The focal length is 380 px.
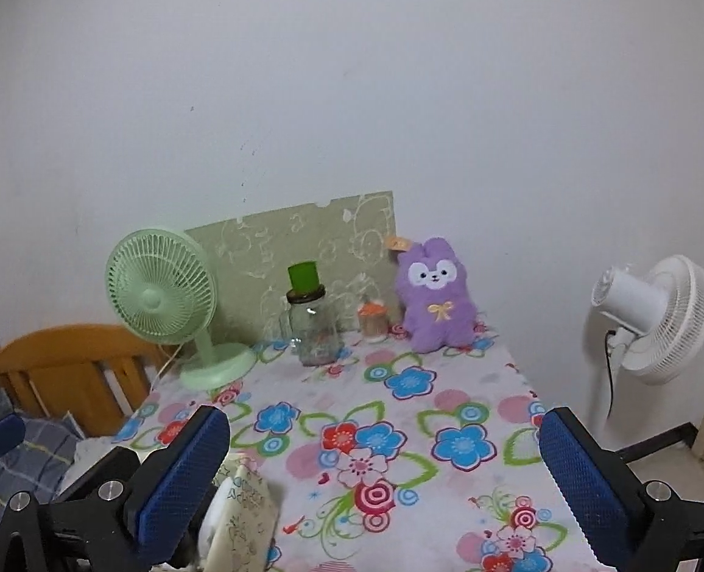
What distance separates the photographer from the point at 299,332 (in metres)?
0.684

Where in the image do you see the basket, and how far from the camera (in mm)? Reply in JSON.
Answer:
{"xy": [239, 530], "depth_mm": 271}

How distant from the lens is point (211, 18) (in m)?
0.621

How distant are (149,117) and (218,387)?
0.606 metres

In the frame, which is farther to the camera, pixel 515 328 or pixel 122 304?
pixel 515 328

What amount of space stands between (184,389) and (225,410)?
14.7cm

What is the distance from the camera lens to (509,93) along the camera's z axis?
65.4cm

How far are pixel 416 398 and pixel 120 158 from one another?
819 millimetres

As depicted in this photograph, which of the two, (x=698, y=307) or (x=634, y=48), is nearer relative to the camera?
(x=698, y=307)

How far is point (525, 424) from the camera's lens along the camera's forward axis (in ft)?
1.413

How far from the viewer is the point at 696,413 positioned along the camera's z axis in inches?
35.20

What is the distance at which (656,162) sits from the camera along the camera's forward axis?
0.662 m

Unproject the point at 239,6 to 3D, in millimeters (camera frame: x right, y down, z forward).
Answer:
(-254, -597, 612)

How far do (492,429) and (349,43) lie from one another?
0.729m

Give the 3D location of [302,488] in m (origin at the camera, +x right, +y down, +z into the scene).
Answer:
(-0.064, 0.244, 0.407)

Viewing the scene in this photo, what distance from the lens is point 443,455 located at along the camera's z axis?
1.371 feet

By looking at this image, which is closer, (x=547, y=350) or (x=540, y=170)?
(x=540, y=170)

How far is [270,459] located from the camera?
46.6 centimetres
